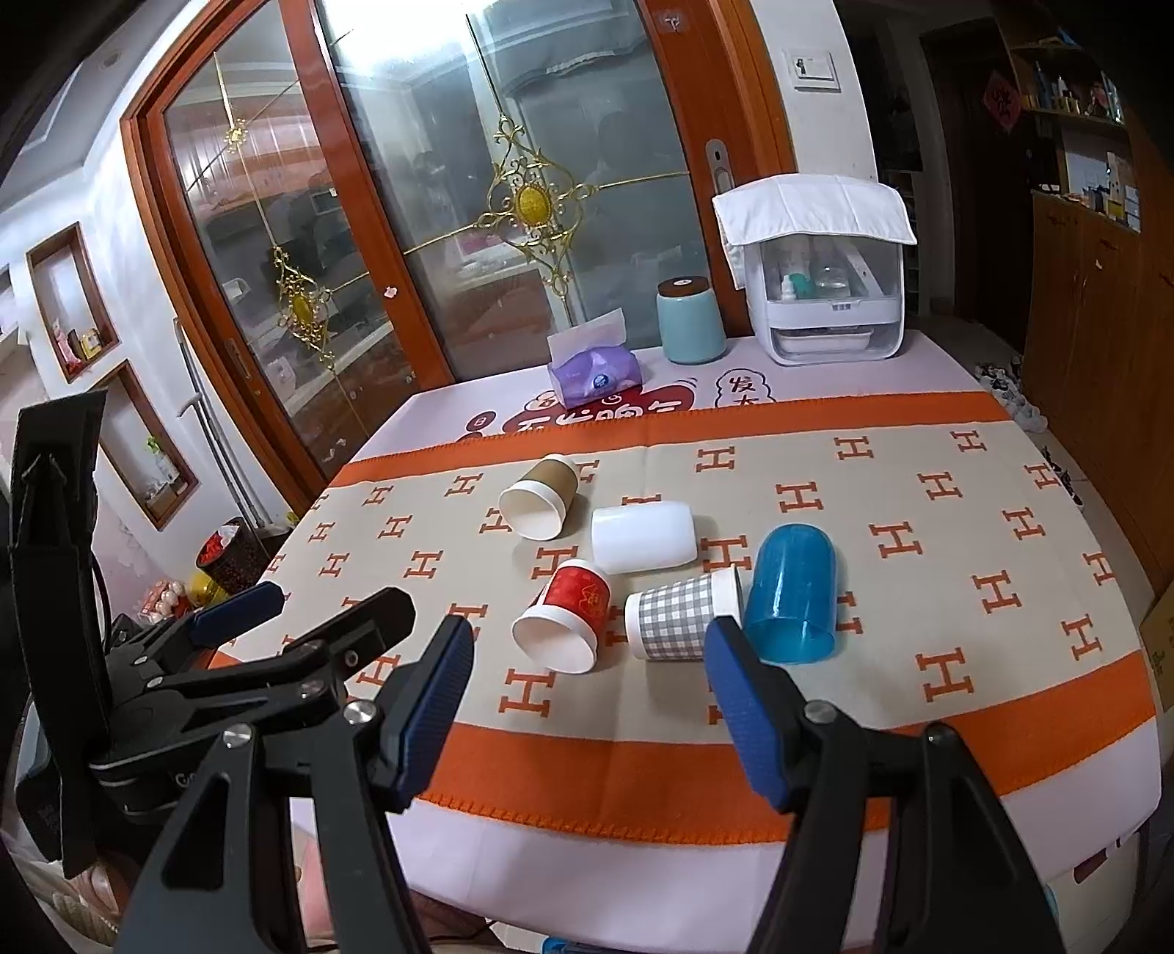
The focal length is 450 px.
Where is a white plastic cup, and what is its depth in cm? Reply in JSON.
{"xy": [644, 537], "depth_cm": 39.4}
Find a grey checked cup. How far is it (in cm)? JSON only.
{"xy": [682, 616], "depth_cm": 30.9}
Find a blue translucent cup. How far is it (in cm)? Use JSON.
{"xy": [793, 593], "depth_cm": 29.2}
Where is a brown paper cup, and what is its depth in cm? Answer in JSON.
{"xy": [539, 494], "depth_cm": 45.6}
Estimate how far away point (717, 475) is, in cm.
50.2
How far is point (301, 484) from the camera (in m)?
1.33
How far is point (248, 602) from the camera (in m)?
0.17
